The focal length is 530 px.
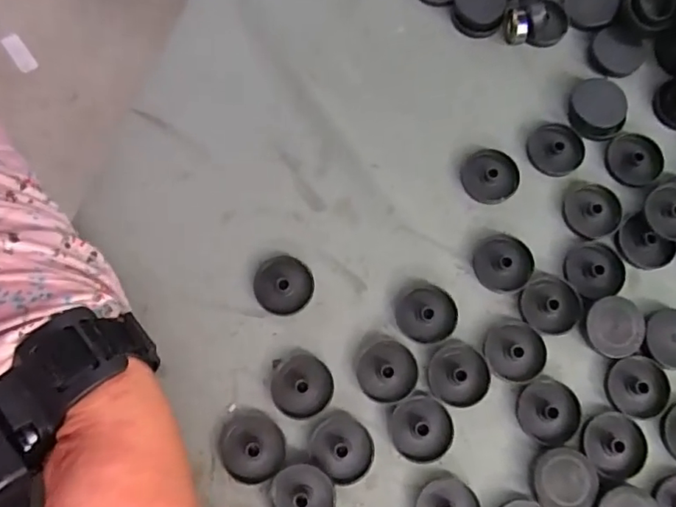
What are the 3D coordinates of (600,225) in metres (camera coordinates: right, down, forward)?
(0.154, -0.017, 0.307)

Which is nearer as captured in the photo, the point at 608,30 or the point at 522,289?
the point at 522,289

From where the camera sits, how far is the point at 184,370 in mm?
283

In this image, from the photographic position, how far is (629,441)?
278mm

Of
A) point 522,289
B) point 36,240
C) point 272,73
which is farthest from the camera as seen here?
point 272,73

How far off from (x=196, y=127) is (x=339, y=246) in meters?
0.11

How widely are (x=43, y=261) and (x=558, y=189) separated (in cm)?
27.9

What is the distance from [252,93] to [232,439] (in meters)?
0.20

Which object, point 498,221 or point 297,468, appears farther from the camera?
point 498,221

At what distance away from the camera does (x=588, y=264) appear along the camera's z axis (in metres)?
0.30

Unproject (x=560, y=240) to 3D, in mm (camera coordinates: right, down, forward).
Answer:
(129, -7, 306)

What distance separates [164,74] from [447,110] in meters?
0.18

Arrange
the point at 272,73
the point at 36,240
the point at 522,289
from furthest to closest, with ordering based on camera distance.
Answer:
the point at 272,73 → the point at 522,289 → the point at 36,240

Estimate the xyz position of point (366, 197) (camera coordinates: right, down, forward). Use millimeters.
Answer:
(17, -33, 311)

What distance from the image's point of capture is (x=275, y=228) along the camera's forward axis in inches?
12.09

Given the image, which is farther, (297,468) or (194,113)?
(194,113)

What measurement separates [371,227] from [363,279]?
0.102 ft

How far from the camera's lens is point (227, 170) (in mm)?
316

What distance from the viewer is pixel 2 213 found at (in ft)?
0.81

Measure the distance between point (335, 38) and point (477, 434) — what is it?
0.25 m

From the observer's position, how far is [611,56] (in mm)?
334

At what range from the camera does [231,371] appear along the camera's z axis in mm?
284

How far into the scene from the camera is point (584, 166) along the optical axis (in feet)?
1.04
